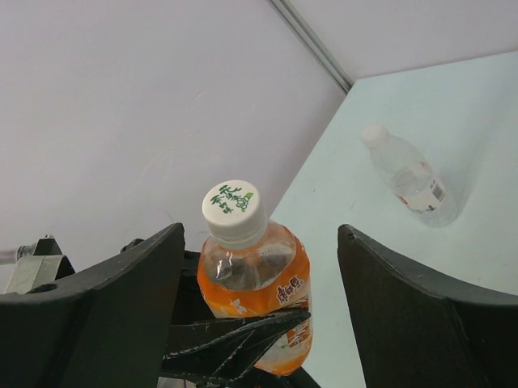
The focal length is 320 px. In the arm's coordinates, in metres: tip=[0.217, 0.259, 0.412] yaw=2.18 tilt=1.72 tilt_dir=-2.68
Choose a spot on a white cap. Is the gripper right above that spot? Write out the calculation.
White cap: at (232, 209)
Spot straight below the gripper: (260, 231)
Error right in the image ~ -0.006 m
Error up in the image ~ 0.010 m
Image right, in the arm's axes = (cos(yaw), sin(yaw)) = (cos(2.18), sin(2.18)) = (-0.572, 0.820)
Image up, in the arm's axes = (-sin(yaw), cos(yaw)) = (-0.820, -0.572)
Move = error right * image right + error up * image up = -0.006 * (-0.572, 0.820) + 0.010 * (-0.820, -0.572) = (-0.005, -0.011) m
Target = tip + move = (0.217, 0.259) + (-0.005, -0.011) = (0.212, 0.248) m
Length of the move = sqrt((-0.005)**2 + (-0.011)**2) = 0.012 m
Lined up (within 0.02 m)? 0.012 < 0.02, so yes
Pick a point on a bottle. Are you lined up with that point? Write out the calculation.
Bottle: at (403, 169)
Spot straight below the gripper: (260, 231)
Error right in the image ~ 0.045 m
Error up in the image ~ 0.251 m
Image right, in the arm's axes = (cos(yaw), sin(yaw)) = (cos(2.18), sin(2.18)) = (-0.572, 0.820)
Image up, in the arm's axes = (-sin(yaw), cos(yaw)) = (-0.820, -0.572)
Move = error right * image right + error up * image up = 0.045 * (-0.572, 0.820) + 0.251 * (-0.820, -0.572) = (-0.232, -0.107) m
Target = tip + move = (0.217, 0.259) + (-0.232, -0.107) = (-0.015, 0.152) m
Length of the move = sqrt((-0.232)**2 + (-0.107)**2) = 0.255 m
Lined up (within 0.02 m)? 0.255 >= 0.02, so no
